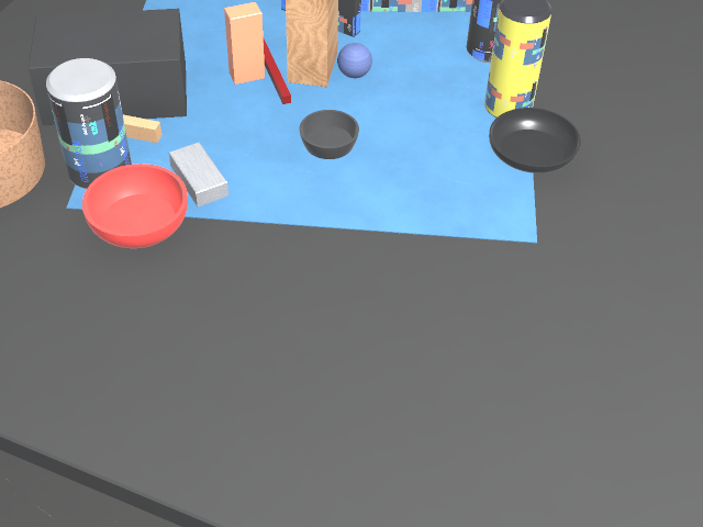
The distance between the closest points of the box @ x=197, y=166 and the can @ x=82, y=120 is 0.04 m.
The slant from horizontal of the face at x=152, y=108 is 90°.
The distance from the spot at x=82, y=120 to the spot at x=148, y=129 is 0.12 m.
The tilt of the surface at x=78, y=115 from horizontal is 90°.
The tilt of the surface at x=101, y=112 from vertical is 0°.
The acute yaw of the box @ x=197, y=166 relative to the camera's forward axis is 31°.
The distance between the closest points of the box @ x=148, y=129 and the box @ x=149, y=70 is 0.01 m.
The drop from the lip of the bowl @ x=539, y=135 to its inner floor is 0.02 m.
